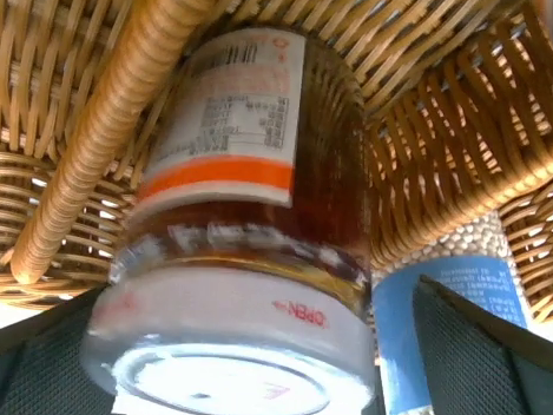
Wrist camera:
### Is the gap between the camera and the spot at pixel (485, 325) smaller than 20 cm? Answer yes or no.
yes

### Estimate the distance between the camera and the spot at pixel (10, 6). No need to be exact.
13 cm

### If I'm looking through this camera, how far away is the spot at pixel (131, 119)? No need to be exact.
9 cm

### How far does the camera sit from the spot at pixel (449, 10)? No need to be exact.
13 cm

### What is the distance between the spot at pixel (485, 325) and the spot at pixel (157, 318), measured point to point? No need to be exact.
7 cm

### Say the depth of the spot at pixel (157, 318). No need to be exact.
9 cm

